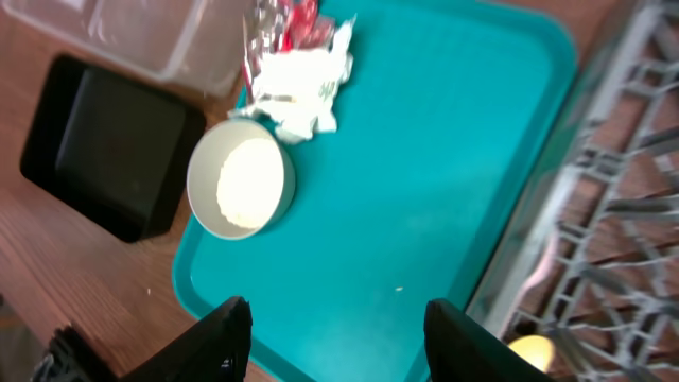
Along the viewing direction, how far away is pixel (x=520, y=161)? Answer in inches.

approx. 11.5 inches

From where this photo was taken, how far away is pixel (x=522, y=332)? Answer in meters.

approx. 0.275 meters

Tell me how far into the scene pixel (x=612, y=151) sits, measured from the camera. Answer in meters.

approx. 0.264 meters

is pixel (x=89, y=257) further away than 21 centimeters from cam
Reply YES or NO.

YES

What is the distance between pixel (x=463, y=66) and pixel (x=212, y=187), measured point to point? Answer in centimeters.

approx. 28.9 centimeters

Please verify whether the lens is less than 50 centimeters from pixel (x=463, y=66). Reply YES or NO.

YES

